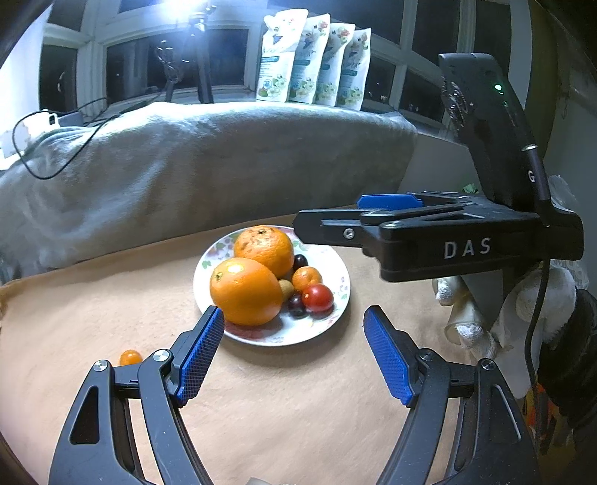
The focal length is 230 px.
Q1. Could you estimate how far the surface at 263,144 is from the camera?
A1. 28cm

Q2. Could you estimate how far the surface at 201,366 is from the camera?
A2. 8cm

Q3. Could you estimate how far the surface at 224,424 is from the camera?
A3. 15cm

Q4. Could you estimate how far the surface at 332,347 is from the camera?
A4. 22cm

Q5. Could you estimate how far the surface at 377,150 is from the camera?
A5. 37cm

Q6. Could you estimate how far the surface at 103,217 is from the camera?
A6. 21cm

